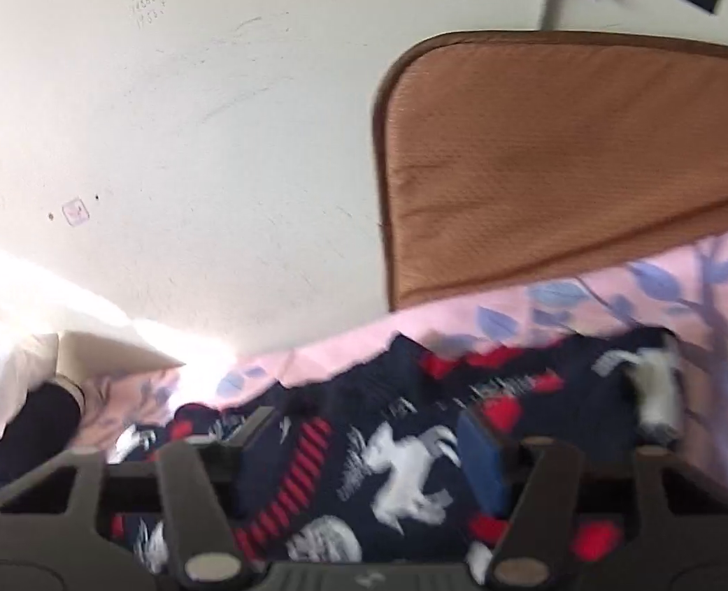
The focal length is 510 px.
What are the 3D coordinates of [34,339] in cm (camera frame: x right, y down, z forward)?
(-35.8, 4.5, 49.2)

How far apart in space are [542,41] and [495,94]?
0.05 m

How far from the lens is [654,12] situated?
28.6 cm

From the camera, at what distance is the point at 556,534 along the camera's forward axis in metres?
0.06

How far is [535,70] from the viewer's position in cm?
31.6

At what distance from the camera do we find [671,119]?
1.013 ft

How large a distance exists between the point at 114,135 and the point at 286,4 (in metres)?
0.18

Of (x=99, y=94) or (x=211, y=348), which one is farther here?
(x=211, y=348)

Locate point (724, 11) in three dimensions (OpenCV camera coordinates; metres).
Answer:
(0.255, -0.205, 0.270)

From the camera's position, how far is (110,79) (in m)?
0.37

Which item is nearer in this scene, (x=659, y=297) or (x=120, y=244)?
(x=659, y=297)

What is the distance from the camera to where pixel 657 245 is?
0.35 meters

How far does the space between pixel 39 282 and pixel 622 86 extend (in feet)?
1.87

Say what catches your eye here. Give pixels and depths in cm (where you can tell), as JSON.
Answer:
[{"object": "sweater", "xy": [414, 462]}, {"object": "brown cushion", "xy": [589, 154], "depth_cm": 33.4}]

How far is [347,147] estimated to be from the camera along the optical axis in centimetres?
37.8

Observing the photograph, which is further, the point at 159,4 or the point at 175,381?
the point at 175,381

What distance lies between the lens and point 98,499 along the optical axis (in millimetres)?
69

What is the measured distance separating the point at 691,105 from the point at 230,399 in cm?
45.1
